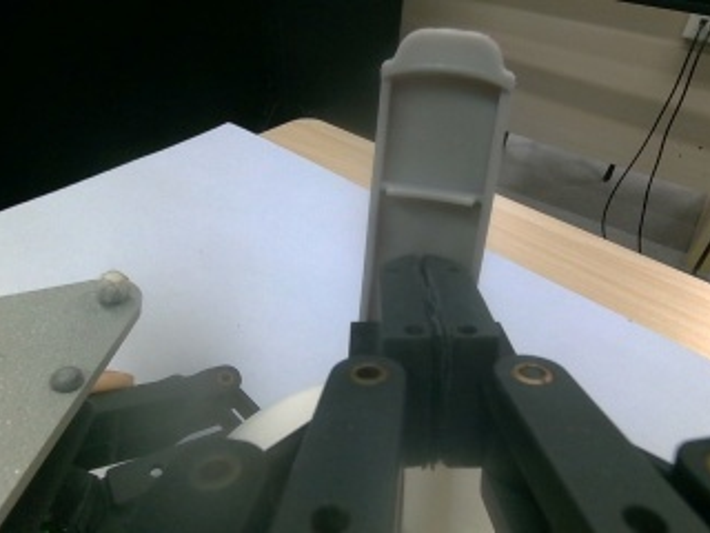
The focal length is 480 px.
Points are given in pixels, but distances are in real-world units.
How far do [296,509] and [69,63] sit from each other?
0.788 meters

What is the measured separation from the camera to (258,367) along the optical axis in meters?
0.258

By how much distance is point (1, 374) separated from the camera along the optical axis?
74 millimetres

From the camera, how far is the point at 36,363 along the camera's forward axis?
2.89 inches

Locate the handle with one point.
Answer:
(438, 167)

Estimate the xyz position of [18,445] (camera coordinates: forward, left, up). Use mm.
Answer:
(66, 45, -24)

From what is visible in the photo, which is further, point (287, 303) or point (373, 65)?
point (373, 65)

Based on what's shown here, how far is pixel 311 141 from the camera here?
49.9 cm

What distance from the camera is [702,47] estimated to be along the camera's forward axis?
102.0 cm

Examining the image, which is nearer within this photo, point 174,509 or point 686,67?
point 174,509

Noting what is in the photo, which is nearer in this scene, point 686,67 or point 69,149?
point 69,149

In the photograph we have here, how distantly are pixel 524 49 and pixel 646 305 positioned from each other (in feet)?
3.735

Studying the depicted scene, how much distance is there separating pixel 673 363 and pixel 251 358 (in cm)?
23.1

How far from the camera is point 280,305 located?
293 mm

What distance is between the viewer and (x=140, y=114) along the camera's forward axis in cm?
77.7

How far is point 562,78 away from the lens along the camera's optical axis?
4.055 feet

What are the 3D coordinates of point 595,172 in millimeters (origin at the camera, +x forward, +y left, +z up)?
(1718, -881, 345)

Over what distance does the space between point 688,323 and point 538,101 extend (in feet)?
3.780
